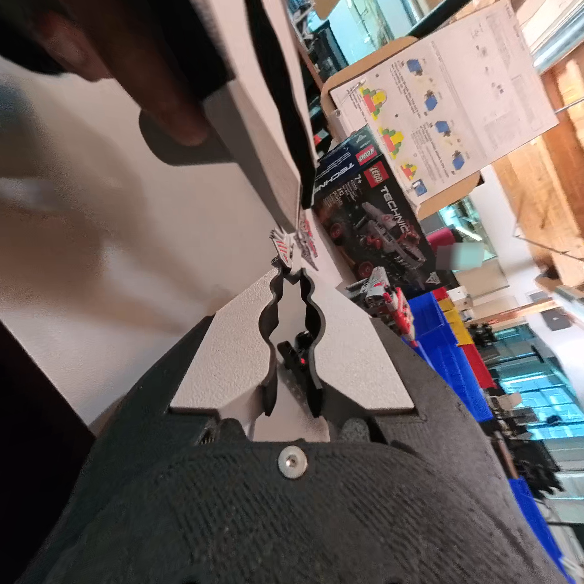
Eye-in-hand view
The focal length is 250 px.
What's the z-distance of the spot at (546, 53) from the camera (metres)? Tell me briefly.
From where the picture was taken, the spot at (546, 53) is about 2.535 metres away.
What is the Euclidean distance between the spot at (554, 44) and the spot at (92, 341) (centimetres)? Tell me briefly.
The real-world distance between the spot at (554, 44) and the spot at (92, 341) is approximately 425.9 centimetres.
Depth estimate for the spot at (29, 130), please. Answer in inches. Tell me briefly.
Looking through the camera, the spot at (29, 130) is about 4.7 inches away.
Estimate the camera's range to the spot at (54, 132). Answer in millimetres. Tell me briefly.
The range from the camera to the spot at (54, 132) is 128 millimetres.
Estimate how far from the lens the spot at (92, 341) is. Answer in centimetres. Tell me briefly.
From where the picture was taken, the spot at (92, 341) is about 10.4 centimetres away.
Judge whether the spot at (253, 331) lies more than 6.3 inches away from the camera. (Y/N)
N
